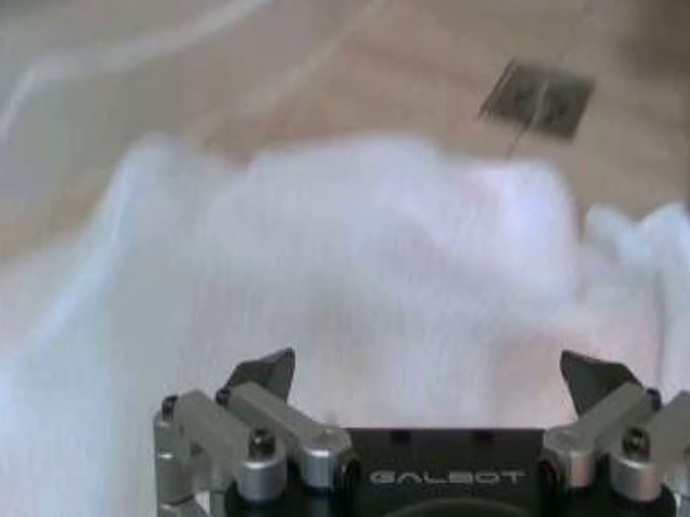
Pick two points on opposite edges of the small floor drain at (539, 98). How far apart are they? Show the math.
Actual size: about 9.9 cm
Opposite edges: (495, 88), (584, 110)
Apparent size = sqrt((584 - 495)^2 + (110 - 88)^2) = 92 px
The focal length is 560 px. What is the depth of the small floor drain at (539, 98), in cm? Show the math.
Depth = focal length * actual size / apparent size = 560 * 9.9 / 92 = 60.3 cm
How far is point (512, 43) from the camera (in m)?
0.70
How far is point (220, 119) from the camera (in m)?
0.62
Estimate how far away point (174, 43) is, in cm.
56.7
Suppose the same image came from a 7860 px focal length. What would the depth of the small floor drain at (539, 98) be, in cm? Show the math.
Depth = focal length * actual size / apparent size = 7860 * 9.9 / 92 = 845.8 cm
